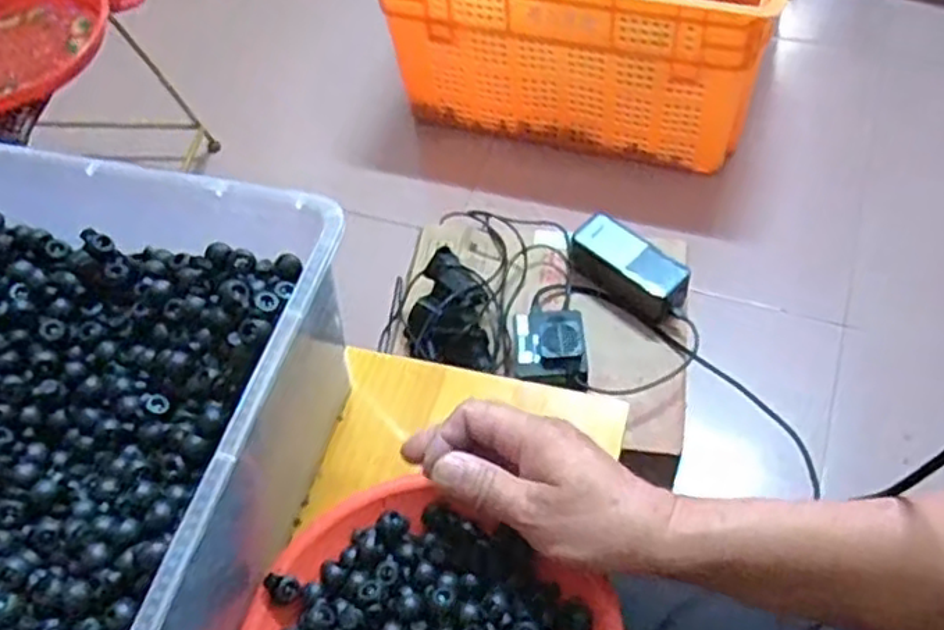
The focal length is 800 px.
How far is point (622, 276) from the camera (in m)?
0.848
